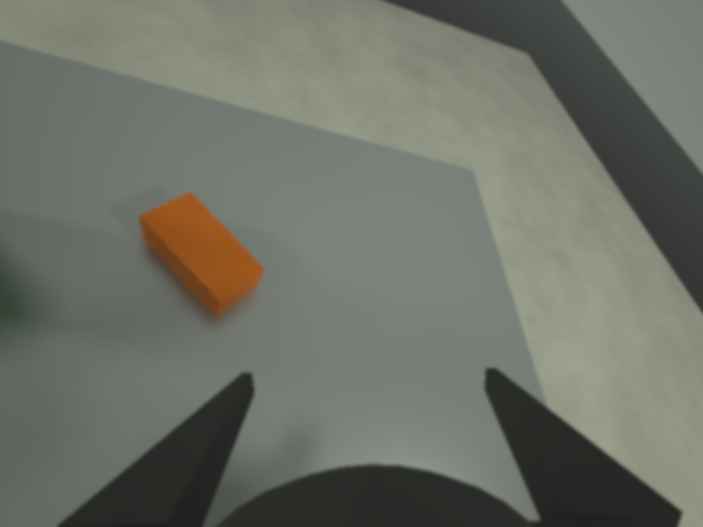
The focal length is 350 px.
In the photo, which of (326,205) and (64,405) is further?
(326,205)

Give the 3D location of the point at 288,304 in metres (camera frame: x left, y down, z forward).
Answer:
(0.041, 0.027, 0.243)

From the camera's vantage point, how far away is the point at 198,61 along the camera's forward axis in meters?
0.311

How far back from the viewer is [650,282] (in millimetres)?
445

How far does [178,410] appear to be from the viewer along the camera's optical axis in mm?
196

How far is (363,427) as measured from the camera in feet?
0.745

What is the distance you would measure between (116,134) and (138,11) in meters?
0.149

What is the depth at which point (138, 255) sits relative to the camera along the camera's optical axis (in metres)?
0.221

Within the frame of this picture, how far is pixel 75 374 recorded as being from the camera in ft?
0.612

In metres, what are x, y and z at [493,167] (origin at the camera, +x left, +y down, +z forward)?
(-0.183, -0.123, 0.422)

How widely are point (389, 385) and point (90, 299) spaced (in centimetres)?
18.7

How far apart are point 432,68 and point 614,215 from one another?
1.136ft

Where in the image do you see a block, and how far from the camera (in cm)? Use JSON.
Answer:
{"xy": [200, 251], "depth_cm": 20.8}

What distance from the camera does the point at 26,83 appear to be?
0.242 m

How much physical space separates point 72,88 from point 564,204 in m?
0.530

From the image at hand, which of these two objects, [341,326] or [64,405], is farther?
[341,326]

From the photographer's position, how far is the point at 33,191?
0.706ft
